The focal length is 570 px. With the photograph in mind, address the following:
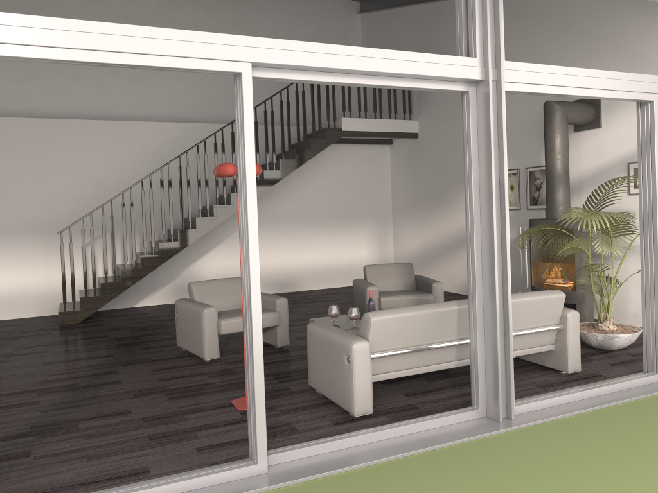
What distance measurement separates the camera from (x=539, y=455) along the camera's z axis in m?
3.20

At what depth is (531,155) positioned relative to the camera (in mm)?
7739

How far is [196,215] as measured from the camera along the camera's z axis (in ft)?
31.5

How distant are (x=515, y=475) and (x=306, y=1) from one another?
410 inches

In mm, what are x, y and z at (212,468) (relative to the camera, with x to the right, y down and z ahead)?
(-644, 1348, 3145)

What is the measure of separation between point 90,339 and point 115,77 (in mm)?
5176

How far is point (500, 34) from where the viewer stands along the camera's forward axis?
143 inches

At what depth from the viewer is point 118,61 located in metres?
2.75

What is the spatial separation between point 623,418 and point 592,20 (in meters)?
4.95

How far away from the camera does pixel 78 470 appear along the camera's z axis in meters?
3.22

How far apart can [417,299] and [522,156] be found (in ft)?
9.05

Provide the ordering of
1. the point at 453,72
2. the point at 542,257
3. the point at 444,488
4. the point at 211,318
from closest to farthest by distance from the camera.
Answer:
the point at 444,488
the point at 453,72
the point at 211,318
the point at 542,257

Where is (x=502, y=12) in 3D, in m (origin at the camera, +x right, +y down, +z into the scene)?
(1.13, -1.38, 3.70)

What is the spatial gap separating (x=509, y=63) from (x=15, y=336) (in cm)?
666

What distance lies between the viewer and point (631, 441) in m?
3.33

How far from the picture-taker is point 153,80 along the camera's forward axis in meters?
10.3

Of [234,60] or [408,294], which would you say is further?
[408,294]

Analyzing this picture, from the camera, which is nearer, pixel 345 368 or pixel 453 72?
pixel 453 72

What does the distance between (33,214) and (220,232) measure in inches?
112

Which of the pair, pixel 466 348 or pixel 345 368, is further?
pixel 466 348

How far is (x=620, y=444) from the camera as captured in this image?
10.8 ft

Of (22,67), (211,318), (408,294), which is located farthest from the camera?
(22,67)

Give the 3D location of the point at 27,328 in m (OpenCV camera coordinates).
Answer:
(-4.06, 1.40, 7.68)
